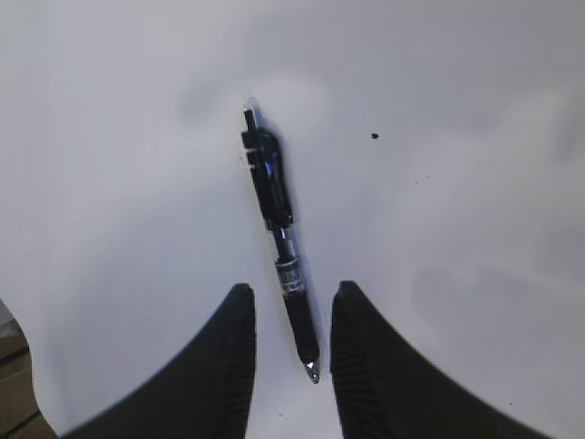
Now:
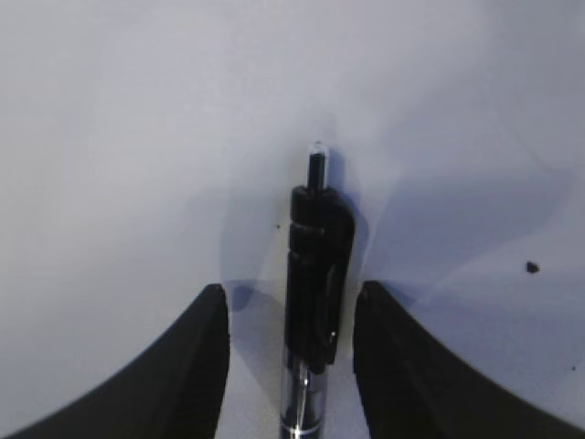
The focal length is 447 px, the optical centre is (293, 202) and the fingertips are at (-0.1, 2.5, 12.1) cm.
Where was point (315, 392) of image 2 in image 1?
[288, 239]
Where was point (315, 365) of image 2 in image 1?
[283, 223]
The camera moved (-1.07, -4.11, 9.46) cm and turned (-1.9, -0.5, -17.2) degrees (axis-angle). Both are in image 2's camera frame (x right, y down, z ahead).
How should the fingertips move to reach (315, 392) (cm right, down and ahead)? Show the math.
In image 1: (288, 239)
Lens distortion: small
Without the rotation = (288, 239) rotated by (1.9, 0.5, 17.2) degrees = (283, 222)
Shift in y = 222 - 392 = -170 px
Pixels from centre = 222 - 202 = 20 px
Depth = (focal length * move down - pixels from centre * move ahead) / shift = (447 * (-4.11) - 20 * 9.46) / (-170) = (-1837.17 - 189.2) / (-170) = -2026.37 / (-170) = 11.9 cm
Right of the camera = (x - centre x) * depth / focal length = (315 - 293) * 11.9 / 447 = 0.6 cm
Down from the camera = (y - centre y) * depth / focal length = (392 - 202) * 11.9 / 447 = 5.1 cm
Offset = (right, down, depth) - fingertips = (0.6, 5.1, 11.9) - (-0.1, 2.5, 12.1) = (0.7, 2.6, -0.2) cm
Is that point where the fingertips would close? no
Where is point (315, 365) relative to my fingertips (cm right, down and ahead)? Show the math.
In image 1: (283, 223)
Lens distortion: small
Without the rotation = (283, 223) rotated by (1.9, 0.5, 17.2) degrees = (283, 205)
Shift in y = 205 - 365 = -160 px
Pixels from centre = 205 - 202 = 3 px
Depth = (focal length * move down - pixels from centre * move ahead) / shift = (447 * (-4.11) - 3 * 9.46) / (-160) = (-1837.17 - 28.38) / (-160) = -1865.55 / (-160) = 11.7 cm
Right of the camera = (x - centre x) * depth / focal length = (315 - 293) * 11.7 / 447 = 0.6 cm
Down from the camera = (y - centre y) * depth / focal length = (365 - 202) * 11.7 / 447 = 4.3 cm
Offset = (right, down, depth) - fingertips = (0.6, 4.3, 11.7) - (-0.1, 2.5, 12.1) = (0.7, 1.8, -0.4) cm
Is that point where the fingertips would close? maybe
